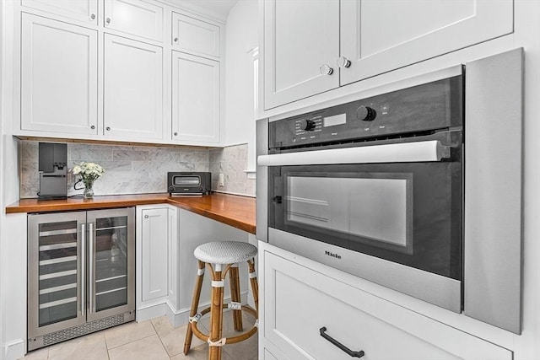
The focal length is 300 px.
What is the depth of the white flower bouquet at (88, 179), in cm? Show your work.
Edges: (100, 165), (84, 197)
Physical size ≈ 28.7 cm
Apparent size = √((100 - 84)² + (197 - 165)²) = 36 px
Distance from the camera = focal length × physical size / apparent size = 300 × 28.7 / 36 = 239.2 cm
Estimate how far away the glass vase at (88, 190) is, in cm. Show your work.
Edges: (88, 181), (88, 198)
Physical size ≈ 13.6 cm
Apparent size = 198 - 181 = 17 px
Distance from the camera = focal length × physical size / apparent size = 300 × 13.6 / 17 = 240.0 cm
